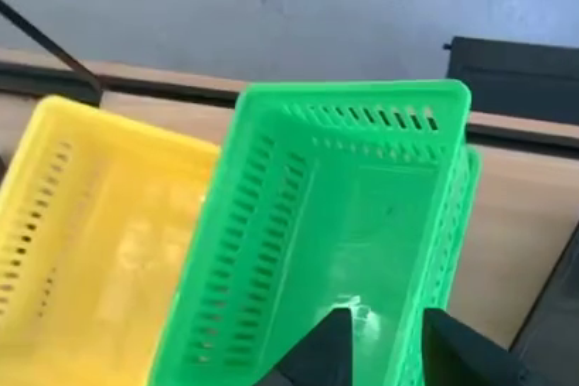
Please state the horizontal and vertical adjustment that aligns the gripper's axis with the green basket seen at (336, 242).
left by 16 millimetres, down by 32 millimetres
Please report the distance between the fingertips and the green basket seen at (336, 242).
161 millimetres
